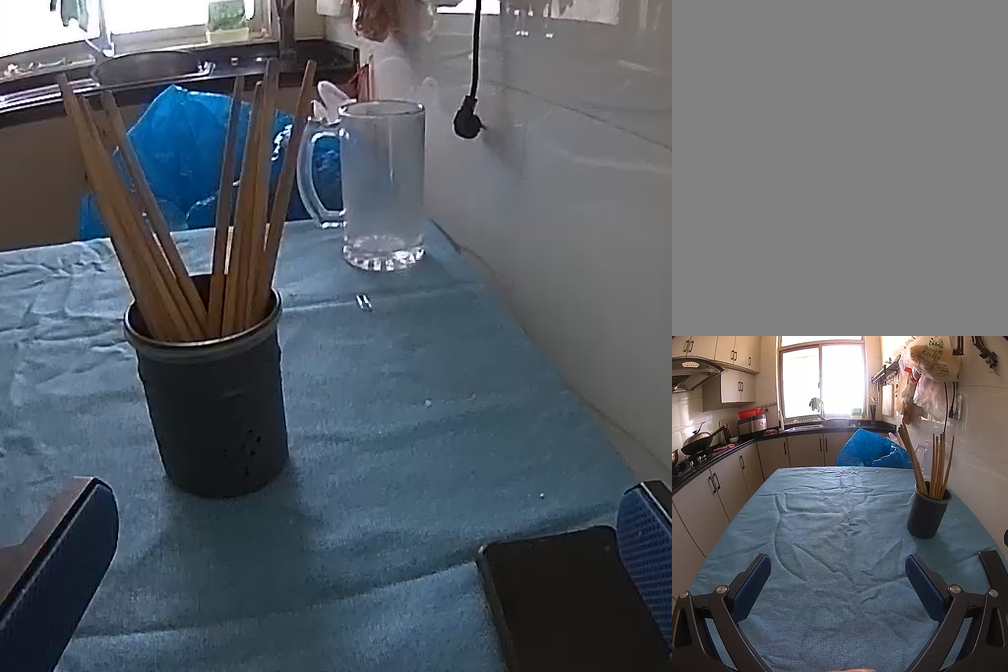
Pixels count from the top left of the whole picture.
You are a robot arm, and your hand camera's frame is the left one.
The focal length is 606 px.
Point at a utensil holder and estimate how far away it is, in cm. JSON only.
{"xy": [217, 395], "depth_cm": 28.2}
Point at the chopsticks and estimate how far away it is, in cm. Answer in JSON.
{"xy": [225, 221], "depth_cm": 32.6}
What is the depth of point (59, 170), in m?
1.442
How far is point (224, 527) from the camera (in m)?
0.295
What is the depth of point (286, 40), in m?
1.850
